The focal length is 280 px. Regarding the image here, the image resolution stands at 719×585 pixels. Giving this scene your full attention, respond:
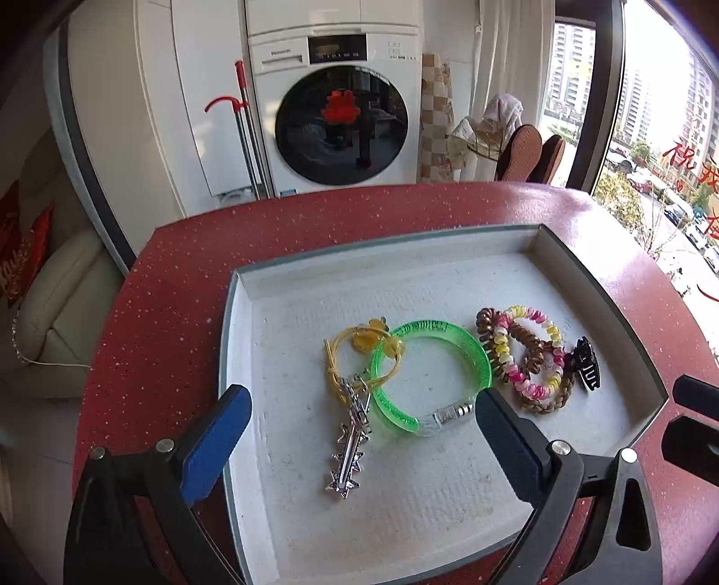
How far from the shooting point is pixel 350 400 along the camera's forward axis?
15.2 cm

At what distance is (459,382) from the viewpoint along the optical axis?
0.16 m

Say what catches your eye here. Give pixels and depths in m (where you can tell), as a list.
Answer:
- green bangle (431, 373)
- yellow cord tie (354, 351)
- cream sofa (53, 306)
- washing machine (332, 108): 0.784 m
- silver spiky hair clip (350, 443): 0.137 m
- grey tray (242, 324): 0.184 m

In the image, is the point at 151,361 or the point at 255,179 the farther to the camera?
the point at 255,179

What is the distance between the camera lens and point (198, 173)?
0.82 meters

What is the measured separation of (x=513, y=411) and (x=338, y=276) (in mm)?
164

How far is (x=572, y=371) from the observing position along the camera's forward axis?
0.15 metres

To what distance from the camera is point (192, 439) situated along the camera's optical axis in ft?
0.22

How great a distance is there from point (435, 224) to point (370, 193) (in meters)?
0.10

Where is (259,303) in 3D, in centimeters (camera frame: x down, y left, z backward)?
(-0.3, 8.2, -21.1)

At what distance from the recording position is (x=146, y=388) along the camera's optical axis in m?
0.17

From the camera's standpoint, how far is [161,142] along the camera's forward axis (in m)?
0.51

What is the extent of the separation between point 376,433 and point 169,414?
148 mm

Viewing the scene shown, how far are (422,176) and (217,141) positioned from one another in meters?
0.89

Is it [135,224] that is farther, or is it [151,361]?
[135,224]

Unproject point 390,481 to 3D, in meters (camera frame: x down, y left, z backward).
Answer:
(0.094, -0.015, -0.128)

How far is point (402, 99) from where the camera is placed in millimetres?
803

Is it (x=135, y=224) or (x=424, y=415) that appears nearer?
(x=424, y=415)
